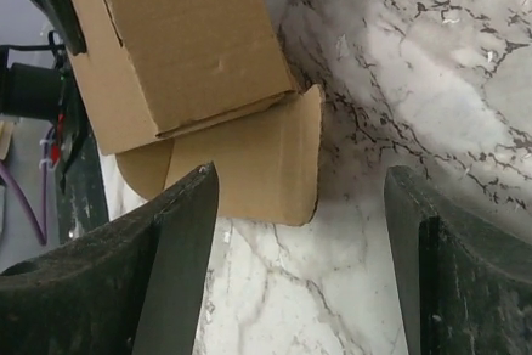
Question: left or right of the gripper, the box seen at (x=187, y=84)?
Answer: left

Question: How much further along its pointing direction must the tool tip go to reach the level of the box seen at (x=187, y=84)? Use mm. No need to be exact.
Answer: 26

